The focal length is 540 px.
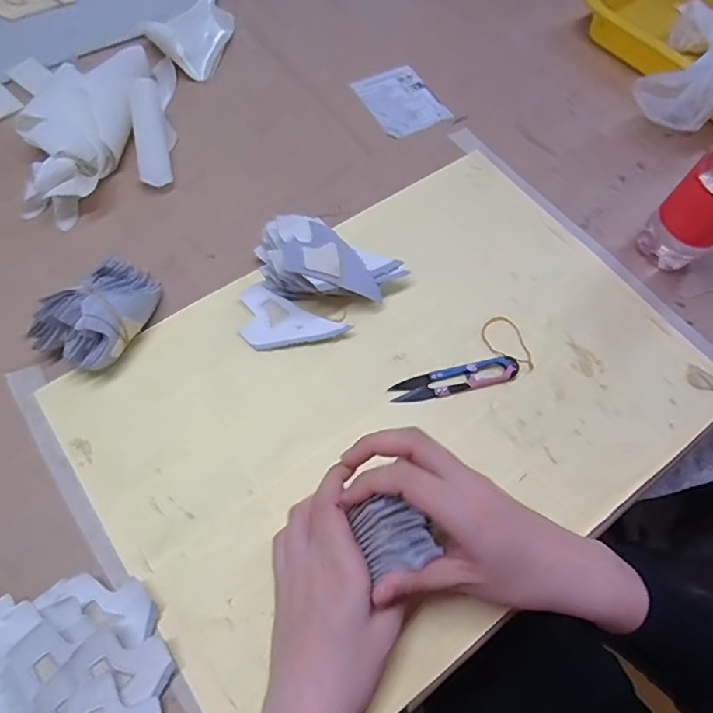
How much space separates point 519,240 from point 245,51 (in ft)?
1.137

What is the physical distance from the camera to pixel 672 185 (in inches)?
19.89

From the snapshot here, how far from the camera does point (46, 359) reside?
1.310ft

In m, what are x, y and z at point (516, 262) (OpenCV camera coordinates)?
(0.139, -0.082, 0.464)

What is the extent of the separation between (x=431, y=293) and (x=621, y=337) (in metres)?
0.159

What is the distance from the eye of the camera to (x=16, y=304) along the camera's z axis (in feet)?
1.370

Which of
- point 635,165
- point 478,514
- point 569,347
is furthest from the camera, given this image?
point 635,165

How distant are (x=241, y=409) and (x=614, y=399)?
11.19 inches

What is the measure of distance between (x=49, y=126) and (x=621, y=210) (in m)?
0.503

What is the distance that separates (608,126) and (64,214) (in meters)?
0.523

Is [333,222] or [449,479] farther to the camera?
[333,222]

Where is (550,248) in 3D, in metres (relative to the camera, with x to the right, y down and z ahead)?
(0.171, -0.095, 0.474)

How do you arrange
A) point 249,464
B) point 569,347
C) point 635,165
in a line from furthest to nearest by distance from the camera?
point 635,165, point 569,347, point 249,464

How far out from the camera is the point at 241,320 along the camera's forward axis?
0.421 metres

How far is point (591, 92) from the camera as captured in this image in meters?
0.573

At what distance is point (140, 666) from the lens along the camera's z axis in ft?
1.021

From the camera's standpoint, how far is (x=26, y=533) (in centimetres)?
35.0

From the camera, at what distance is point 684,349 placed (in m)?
0.436

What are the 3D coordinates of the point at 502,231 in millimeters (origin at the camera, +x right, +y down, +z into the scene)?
(132, -112, 483)

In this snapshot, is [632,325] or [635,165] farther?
[635,165]

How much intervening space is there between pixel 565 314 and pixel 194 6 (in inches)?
20.04

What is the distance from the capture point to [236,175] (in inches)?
18.99

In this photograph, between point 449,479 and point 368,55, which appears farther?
point 368,55
